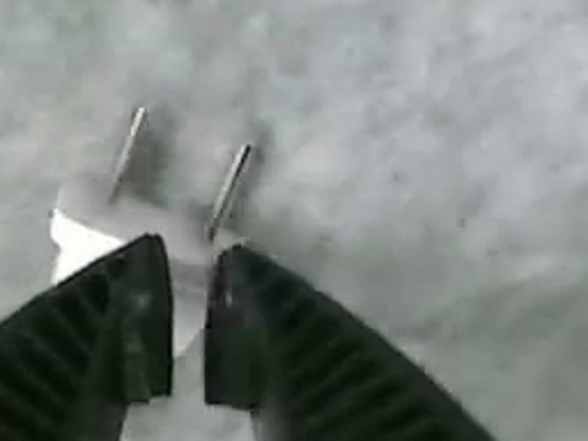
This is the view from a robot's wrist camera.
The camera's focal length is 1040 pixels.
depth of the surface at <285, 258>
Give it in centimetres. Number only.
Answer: 14.2
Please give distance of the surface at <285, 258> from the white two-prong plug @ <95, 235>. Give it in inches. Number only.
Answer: 1.0
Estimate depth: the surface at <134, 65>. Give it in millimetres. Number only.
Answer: 125
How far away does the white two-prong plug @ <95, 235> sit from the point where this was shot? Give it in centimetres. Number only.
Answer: 13.3
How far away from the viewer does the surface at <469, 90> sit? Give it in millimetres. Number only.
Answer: 129
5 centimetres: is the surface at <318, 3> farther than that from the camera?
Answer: Yes.
